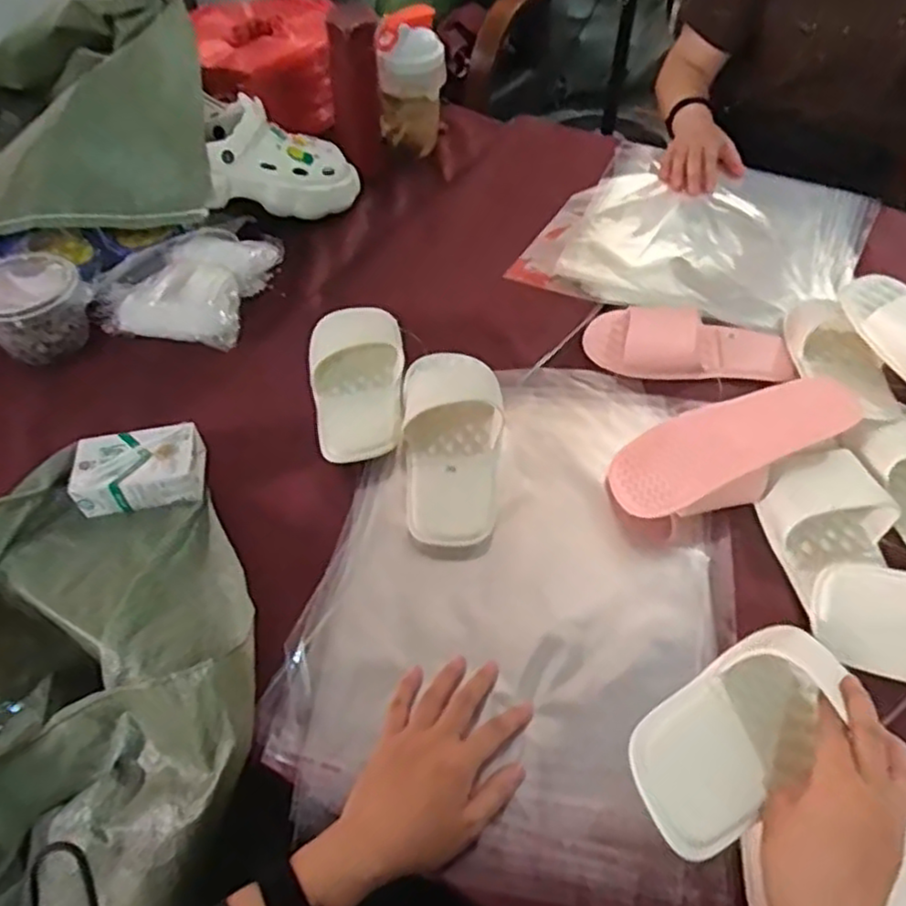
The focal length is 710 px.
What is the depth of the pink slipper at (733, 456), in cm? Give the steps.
Edge pixels: (607, 487), (863, 414)
Physical size across the line of sight ≈ 24.9 cm
Apparent size = √((863 - 607)² + (487 - 414)²) = 266 px
Depth = focal length × physical size / apparent size = 710 × 24.9 / 266 = 66.5 cm
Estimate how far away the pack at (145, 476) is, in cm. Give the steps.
Edge pixels: (67, 481), (206, 459)
Physical size across the line of sight ≈ 13.5 cm
Apparent size = √((206 - 67)² + (481 - 459)²) = 141 px
Depth = focal length × physical size / apparent size = 710 × 13.5 / 141 = 68.0 cm
